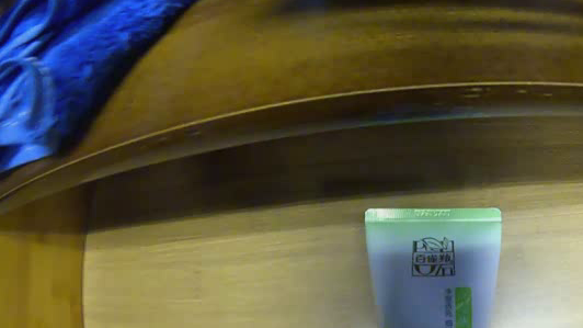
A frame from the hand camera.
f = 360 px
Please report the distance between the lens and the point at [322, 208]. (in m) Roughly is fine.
around 0.19 m
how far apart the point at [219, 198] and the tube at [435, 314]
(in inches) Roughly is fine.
around 6 in
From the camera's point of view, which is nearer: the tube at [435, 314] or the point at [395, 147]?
the tube at [435, 314]
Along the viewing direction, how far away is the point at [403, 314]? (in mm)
around 92 mm
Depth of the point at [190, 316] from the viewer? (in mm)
around 193 mm
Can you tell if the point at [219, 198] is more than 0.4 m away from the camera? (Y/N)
N
